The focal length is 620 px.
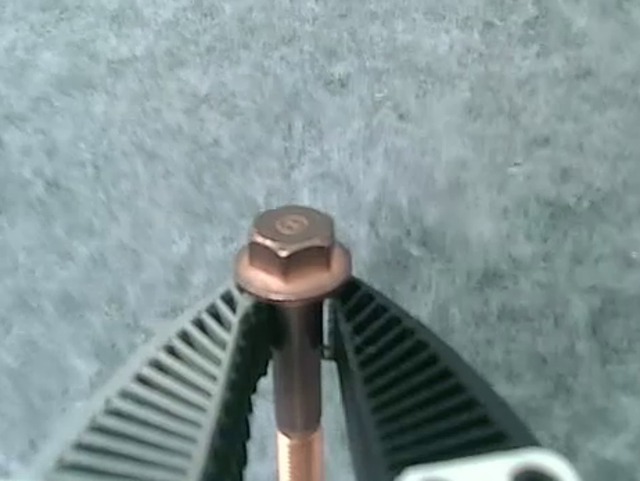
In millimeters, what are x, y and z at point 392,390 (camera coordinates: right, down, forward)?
(11, 22, 93)

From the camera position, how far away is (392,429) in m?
0.086

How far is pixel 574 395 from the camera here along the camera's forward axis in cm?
16.4

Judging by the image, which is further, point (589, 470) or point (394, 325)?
point (589, 470)

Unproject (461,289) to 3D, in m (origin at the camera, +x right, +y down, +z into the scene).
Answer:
(0.040, 0.014, 0.175)

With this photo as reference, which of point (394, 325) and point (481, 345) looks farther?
point (481, 345)

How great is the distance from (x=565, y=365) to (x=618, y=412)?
0.017 metres

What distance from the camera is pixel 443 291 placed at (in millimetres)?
176

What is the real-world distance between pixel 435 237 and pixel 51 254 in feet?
0.392

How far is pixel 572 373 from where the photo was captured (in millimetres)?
166

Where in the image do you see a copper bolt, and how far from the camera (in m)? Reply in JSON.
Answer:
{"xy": [298, 388], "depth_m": 0.128}

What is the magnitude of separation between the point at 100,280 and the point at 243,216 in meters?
0.048

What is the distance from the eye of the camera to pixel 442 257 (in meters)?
0.178

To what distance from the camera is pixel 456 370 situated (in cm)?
9.4

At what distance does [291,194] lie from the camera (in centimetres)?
18.9

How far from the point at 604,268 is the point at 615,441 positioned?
46 mm

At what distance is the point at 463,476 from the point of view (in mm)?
74
